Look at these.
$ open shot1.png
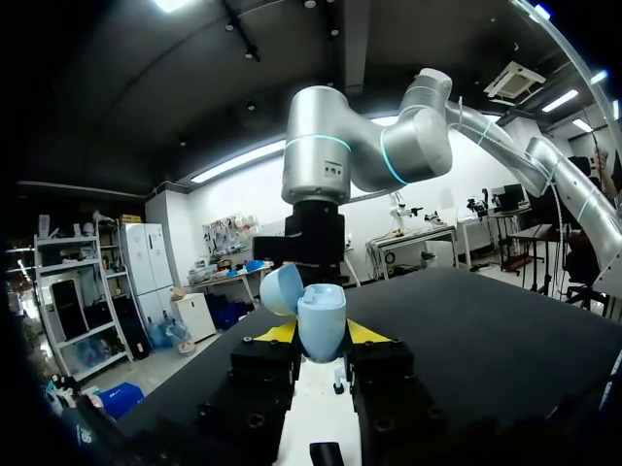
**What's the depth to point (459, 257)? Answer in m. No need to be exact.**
2.8 m

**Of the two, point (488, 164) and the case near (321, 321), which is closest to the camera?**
the case near (321, 321)

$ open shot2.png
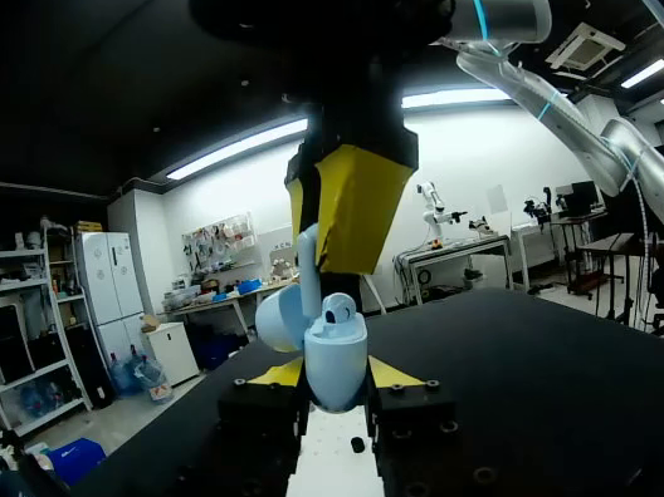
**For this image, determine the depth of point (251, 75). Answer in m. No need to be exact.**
2.6 m

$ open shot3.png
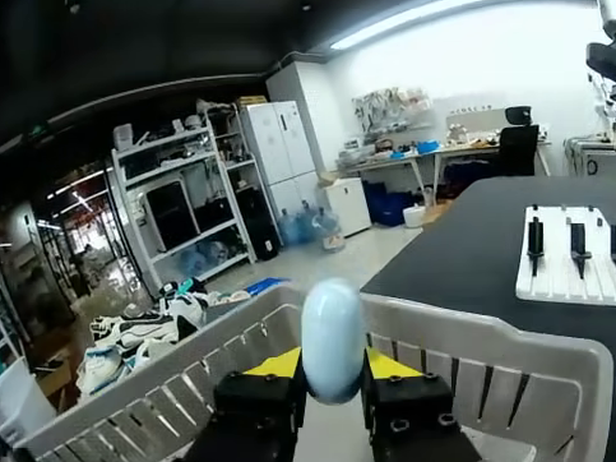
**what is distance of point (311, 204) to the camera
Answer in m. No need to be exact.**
3.7 m

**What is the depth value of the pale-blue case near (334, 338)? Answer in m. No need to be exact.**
0.1 m

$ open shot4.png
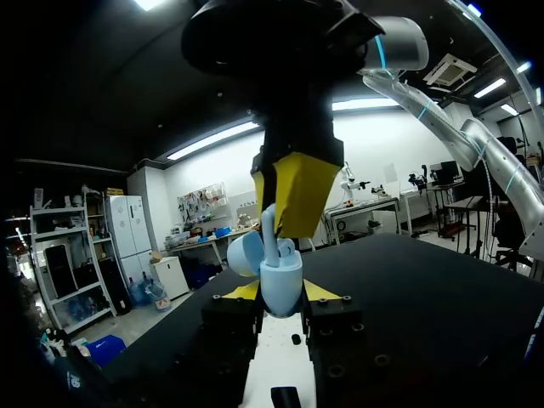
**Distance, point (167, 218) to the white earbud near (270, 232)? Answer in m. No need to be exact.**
4.1 m

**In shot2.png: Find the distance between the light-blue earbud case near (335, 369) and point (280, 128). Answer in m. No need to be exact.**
3.1 m

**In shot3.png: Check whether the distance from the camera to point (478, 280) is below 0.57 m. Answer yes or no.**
yes

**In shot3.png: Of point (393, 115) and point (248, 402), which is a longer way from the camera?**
point (393, 115)

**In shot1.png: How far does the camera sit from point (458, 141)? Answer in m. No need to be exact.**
2.7 m

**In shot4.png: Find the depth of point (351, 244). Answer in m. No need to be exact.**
0.6 m

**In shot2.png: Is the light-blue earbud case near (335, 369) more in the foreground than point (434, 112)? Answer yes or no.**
yes

